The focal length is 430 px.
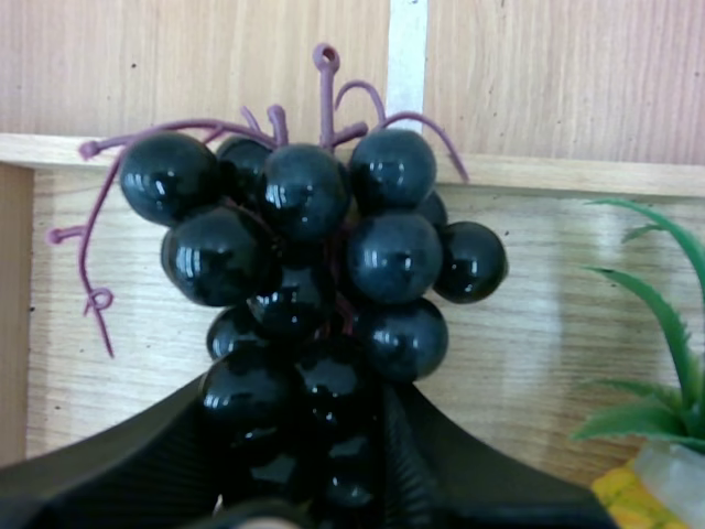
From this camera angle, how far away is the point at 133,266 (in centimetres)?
13.9

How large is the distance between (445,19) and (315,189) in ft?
0.287

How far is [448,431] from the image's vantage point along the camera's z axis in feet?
0.249

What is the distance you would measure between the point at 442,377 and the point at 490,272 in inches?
1.77

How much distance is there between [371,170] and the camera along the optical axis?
92 mm

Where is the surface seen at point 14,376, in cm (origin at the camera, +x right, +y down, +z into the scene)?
(-11.4, 3.6, 14.0)

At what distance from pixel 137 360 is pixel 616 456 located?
0.154m

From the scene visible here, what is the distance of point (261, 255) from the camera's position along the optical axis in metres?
0.085

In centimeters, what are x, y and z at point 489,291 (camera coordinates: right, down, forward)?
(3.2, 0.6, 10.3)

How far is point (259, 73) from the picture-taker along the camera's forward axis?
0.461 feet

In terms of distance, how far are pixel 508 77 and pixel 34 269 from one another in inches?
6.59

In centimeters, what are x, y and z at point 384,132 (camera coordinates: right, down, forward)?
(0.6, -3.0, 9.5)

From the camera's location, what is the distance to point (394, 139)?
93 mm

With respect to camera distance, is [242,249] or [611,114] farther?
[611,114]

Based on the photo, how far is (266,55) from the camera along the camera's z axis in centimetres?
14.0

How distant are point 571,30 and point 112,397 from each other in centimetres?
18.9

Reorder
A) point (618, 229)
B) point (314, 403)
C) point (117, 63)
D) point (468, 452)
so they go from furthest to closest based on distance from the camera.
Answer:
point (117, 63)
point (618, 229)
point (314, 403)
point (468, 452)

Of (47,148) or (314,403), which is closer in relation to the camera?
(314,403)

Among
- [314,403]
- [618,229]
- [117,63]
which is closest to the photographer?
[314,403]

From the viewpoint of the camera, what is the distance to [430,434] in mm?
74

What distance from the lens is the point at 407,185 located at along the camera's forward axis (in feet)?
0.302

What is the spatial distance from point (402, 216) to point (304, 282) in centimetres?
2.6
